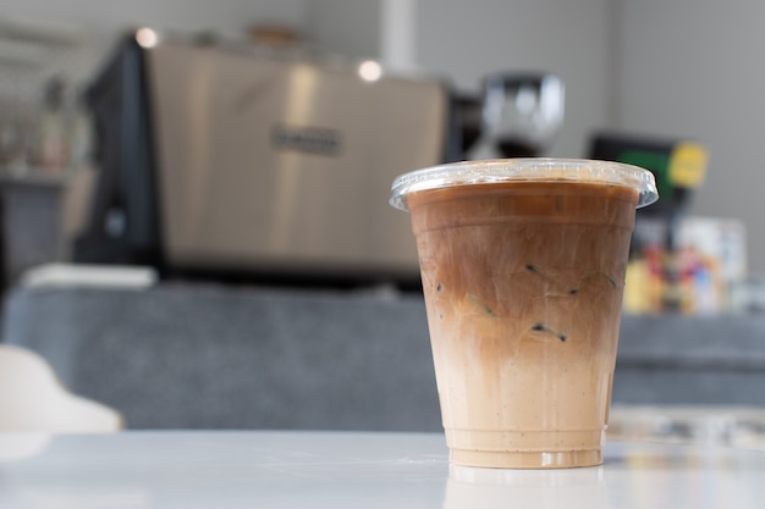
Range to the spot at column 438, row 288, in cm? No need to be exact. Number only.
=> 62
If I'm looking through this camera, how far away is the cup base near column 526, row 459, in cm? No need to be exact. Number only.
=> 59
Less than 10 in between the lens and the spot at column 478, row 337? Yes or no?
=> No
